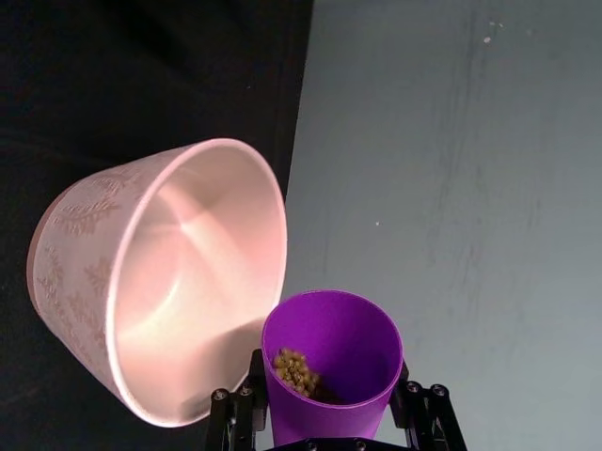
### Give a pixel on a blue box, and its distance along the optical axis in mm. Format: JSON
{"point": null, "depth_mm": null}

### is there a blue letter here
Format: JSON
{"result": false}

